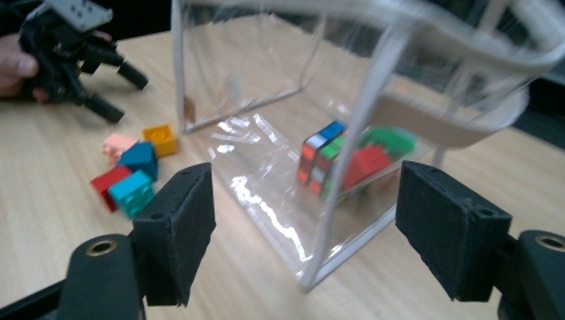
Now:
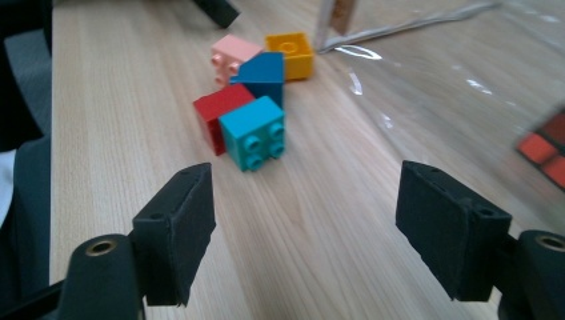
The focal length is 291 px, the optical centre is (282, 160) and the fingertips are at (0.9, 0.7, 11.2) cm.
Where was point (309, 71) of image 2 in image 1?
[176, 147]
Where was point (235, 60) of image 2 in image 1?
[119, 150]
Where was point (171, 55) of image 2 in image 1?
[73, 148]
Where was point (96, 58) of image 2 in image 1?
[8, 157]
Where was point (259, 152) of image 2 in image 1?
[137, 205]
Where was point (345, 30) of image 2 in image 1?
[194, 120]
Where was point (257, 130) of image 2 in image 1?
[134, 192]
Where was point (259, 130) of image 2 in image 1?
[135, 191]
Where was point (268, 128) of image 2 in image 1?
[141, 190]
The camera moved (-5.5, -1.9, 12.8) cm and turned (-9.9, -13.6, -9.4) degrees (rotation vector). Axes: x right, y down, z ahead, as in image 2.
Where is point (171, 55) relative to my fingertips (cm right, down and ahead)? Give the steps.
In image 1: (73, 148)
Lens distortion: small
Corrected for the turn = (73, 148) rotated by (9.9, 13.6, 9.4) degrees = (167, 76)
Disparity in y = 76 − 55 = 21 px
Pixels from centre = 76 − 160 = -84 px
Depth = (focal length × move down − pixels from centre × move ahead) ÷ disparity = (291 × (-1.9) − (-84) × 12.8) ÷ 21 = (-552.9 − (-1075.2)) ÷ 21 = 522.3 ÷ 21 = 24.9 cm
Right of the camera = (x − centre x) × depth ÷ focal length = (171 − 282) × 24.9 ÷ 291 = -9.5 cm
Down from the camera = (y − centre y) × depth ÷ focal length = (55 − 160) × 24.9 ÷ 291 = -9.0 cm
Offset = (right, down, depth) − fingertips = (-9.5, -9.0, 24.9) − (0.9, 0.7, 11.2) = (-10.4, -9.7, 13.7) cm
Is that point where the fingertips would close? no
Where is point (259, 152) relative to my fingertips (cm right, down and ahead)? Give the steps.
In image 1: (137, 205)
Lens distortion: small
Corrected for the turn = (137, 205) rotated by (9.9, 13.6, 9.4) degrees = (215, 136)
Disparity in x = 215 − 259 = -44 px
Pixels from centre = 215 − 282 = -67 px
Depth = (focal length × move right − pixels from centre × move ahead) ÷ disparity = (291 × (-5.5) − (-67) × 12.8) ÷ (-44) = (-1600.5 − (-857.6)) ÷ (-44) = -742.9 ÷ (-44) = 16.9 cm
Right of the camera = (x − centre x) × depth ÷ focal length = (259 − 282) × 16.9 ÷ 291 = -1.3 cm
Down from the camera = (y − centre y) × depth ÷ focal length = (152 − 160) × 16.9 ÷ 291 = -0.5 cm
Offset = (right, down, depth) − fingertips = (-1.3, -0.5, 16.9) − (0.9, 0.7, 11.2) = (-2.2, -1.2, 5.7) cm
Is that point where the fingertips would close? no
